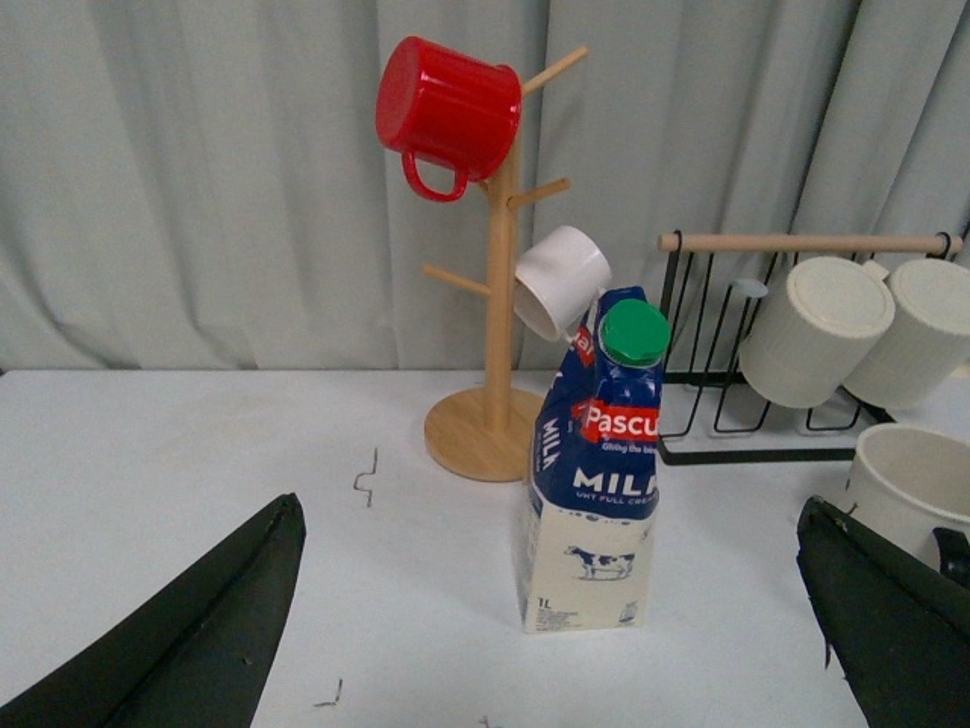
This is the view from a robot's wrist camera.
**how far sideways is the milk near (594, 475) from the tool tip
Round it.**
4 cm to the right.

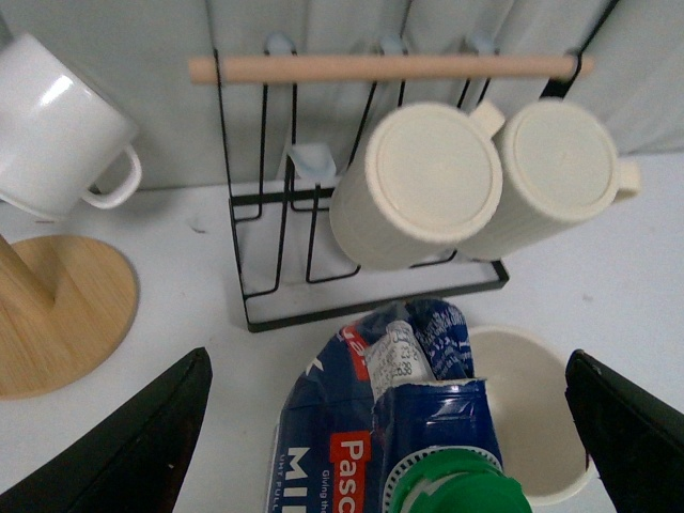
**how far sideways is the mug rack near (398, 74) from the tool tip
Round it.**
2 cm to the right.

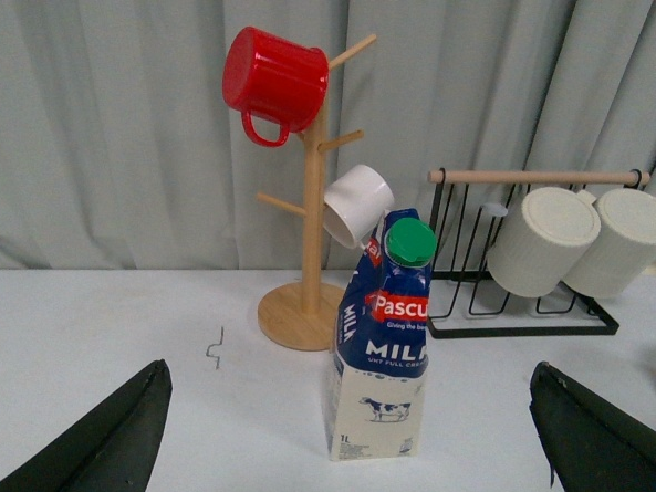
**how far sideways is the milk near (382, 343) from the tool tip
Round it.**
4 cm to the right.

